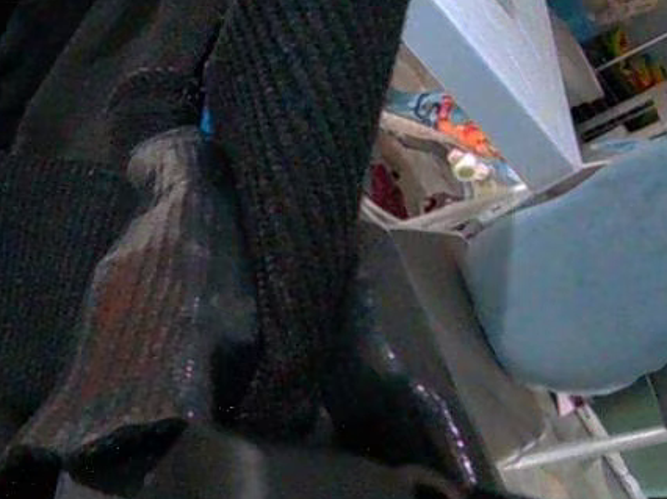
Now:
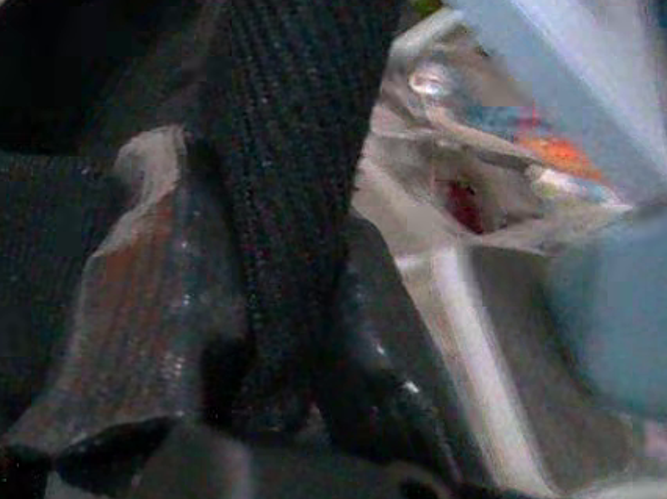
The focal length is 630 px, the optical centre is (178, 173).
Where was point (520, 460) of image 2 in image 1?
hidden
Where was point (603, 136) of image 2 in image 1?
[516, 127]
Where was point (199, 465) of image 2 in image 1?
on the gripper
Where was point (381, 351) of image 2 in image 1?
on the gripper
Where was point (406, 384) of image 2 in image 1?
on the gripper
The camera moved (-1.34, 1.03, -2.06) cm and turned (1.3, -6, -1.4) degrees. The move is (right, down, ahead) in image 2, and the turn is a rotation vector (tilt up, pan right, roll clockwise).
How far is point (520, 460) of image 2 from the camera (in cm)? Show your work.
In image 1: hidden, so can't triangulate
Estimated depth ~ 80.1 cm
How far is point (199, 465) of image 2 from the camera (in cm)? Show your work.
In image 1: it moves with the camera, so can't triangulate
Estimated depth ~ 5.0 cm
